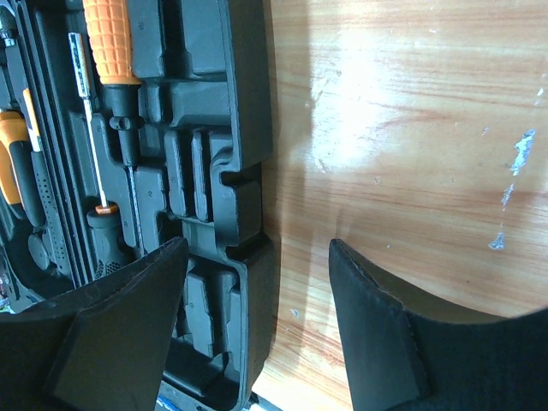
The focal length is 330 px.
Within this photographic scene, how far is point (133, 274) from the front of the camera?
100 millimetres

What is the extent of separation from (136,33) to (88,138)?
0.079 meters

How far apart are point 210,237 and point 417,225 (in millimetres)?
108

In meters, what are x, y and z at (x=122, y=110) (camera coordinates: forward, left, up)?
(0.169, 0.076, 0.048)

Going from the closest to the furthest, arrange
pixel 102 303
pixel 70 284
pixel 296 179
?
1. pixel 102 303
2. pixel 296 179
3. pixel 70 284

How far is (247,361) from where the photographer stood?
161 millimetres

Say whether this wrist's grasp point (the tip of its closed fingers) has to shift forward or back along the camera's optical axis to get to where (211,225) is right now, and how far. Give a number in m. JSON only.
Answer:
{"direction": "forward", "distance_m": 0.025}

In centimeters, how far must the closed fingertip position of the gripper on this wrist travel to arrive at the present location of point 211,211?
2.9

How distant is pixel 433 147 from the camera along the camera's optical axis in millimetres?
121

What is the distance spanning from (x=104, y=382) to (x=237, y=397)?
5.15 inches

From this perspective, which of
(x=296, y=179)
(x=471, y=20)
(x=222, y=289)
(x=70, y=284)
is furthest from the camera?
(x=70, y=284)

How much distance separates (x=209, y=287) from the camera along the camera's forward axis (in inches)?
6.96

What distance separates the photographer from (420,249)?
134mm

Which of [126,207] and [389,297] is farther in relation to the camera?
[126,207]

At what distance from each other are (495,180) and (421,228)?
3.1 cm

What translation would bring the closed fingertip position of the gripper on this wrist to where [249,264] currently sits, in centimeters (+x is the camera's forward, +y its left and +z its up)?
(-0.3, 0.3, -0.7)

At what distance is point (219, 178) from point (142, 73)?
6.8cm

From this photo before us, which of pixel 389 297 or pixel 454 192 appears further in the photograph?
pixel 454 192

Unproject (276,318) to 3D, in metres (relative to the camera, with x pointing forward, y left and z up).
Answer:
(0.189, -0.003, -0.065)

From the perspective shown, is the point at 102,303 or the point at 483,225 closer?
the point at 102,303

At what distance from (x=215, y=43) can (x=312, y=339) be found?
5.95 inches

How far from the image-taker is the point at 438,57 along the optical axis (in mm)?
112

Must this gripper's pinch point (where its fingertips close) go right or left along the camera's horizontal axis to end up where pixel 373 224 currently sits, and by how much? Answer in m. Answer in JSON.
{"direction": "right", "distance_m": 0.050}

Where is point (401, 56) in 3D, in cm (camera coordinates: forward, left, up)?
(11.8, -4.6, 5.3)

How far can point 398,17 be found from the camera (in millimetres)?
115

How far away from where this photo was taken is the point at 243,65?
0.408 ft

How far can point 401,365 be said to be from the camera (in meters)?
0.068
